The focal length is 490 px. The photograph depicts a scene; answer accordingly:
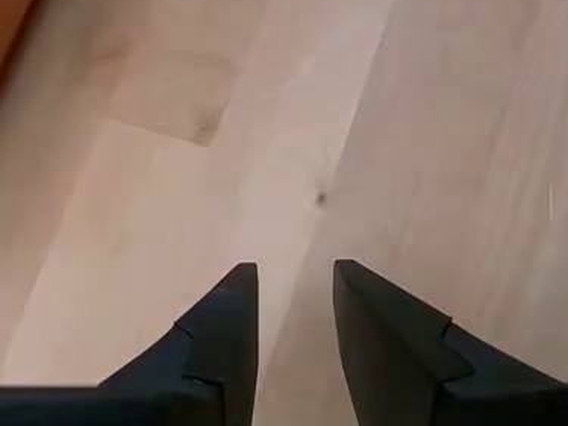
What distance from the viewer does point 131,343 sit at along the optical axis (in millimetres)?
169

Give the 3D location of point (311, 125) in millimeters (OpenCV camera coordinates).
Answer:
(9, -31, 176)

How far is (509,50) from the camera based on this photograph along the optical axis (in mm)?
172

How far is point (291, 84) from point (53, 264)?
4.38 inches

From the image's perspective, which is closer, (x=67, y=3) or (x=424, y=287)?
(x=424, y=287)

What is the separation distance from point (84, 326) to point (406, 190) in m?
0.12

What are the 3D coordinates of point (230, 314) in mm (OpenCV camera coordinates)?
(-9, 16, 78)

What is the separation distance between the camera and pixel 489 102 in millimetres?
169

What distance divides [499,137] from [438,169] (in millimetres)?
22

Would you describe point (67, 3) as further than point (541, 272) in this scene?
Yes

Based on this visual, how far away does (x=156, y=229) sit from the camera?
6.93 inches

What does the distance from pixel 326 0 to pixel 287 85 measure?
1.44 inches

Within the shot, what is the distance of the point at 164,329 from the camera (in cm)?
16.8

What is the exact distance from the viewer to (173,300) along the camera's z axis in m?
0.17

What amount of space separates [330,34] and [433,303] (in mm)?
102

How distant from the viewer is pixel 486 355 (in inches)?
2.64

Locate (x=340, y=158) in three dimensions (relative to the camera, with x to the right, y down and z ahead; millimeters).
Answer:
(19, -19, 172)

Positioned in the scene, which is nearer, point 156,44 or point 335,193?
point 335,193

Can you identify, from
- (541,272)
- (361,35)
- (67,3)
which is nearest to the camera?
(541,272)

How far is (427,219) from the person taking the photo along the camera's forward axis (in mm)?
164

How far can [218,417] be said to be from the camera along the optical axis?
59 mm

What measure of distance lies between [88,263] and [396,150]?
117mm

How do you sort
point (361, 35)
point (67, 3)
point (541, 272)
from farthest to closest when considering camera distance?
point (67, 3)
point (361, 35)
point (541, 272)
